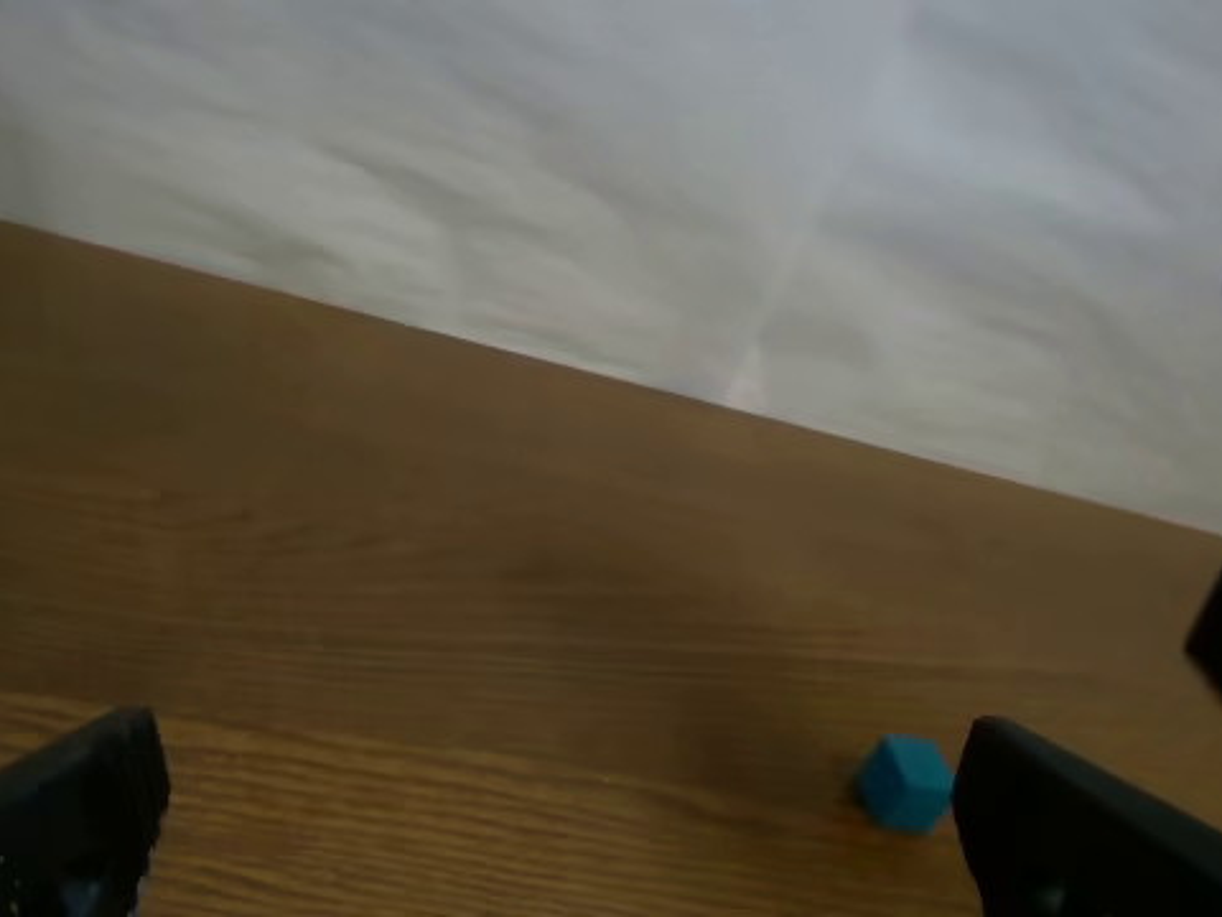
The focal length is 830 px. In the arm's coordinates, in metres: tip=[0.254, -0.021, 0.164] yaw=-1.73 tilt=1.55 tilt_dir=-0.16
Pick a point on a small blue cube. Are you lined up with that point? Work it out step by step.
Small blue cube: pixel (905, 780)
Spot straight below the gripper: below the picture
Gap right in the picture ≈ 0.186 m
Gap up in the picture ≈ 0.176 m
Picture right, in the arm's axes = (cos(yaw), sin(yaw)) = (cos(-1.73), sin(-1.73)) = (-0.159, -0.987)
Picture up, in the arm's axes = (-sin(yaw), cos(yaw)) = (0.987, -0.159)
Move = gap right × picture right + gap up × picture up = 0.186 × (-0.159, -0.987) + 0.176 × (0.987, -0.159) = (0.144, -0.212) m
New position = tip + move = (0.254, -0.021) + (0.144, -0.212) = (0.398, -0.233) m
Distance to move = √(0.144² + (-0.212)²) = 0.256 m
Lined up (within 0.02 m)? 0.256 ≥ 0.02, so no
